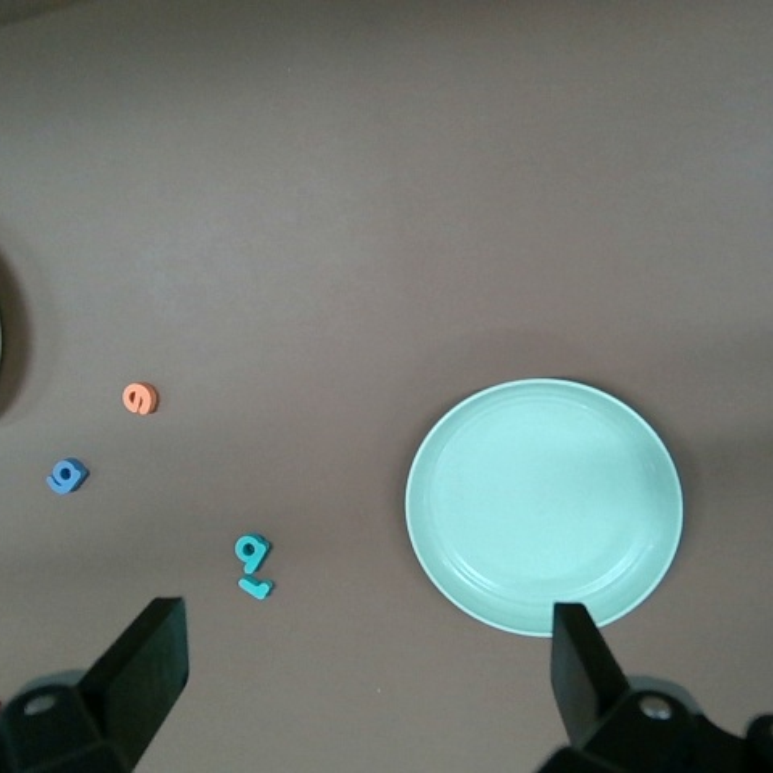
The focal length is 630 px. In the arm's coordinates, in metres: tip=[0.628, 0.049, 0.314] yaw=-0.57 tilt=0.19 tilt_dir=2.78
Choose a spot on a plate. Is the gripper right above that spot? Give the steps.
Plate: pixel (543, 495)
Spot straight below the gripper: (473, 407)
Error right in the picture ≈ 0.052 m
Error up in the picture ≈ -0.069 m
Picture right, in the arm's axes = (cos(yaw), sin(yaw)) = (cos(-0.57), sin(-0.57)) = (0.842, -0.540)
Picture up, in the arm's axes = (-sin(yaw), cos(yaw)) = (0.540, 0.842)
Move = error right · picture right + error up · picture up = 0.052 · (0.842, -0.540) + (-0.069) · (0.540, 0.842) = (0.007, -0.086) m
Goal = tip + move = (0.628, 0.049) + (0.007, -0.086) = (0.635, -0.037) m
Length of the move = √(0.007² + (-0.086)²) = 0.086 m
Lined up (within 0.02 m)? 0.086 ≥ 0.02, so no
